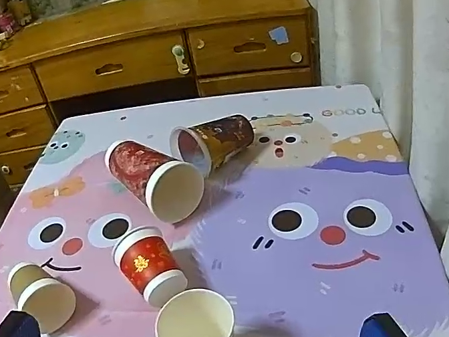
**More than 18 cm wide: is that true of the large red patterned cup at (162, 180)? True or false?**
False.

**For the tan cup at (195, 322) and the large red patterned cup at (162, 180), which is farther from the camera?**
Looks like the large red patterned cup.

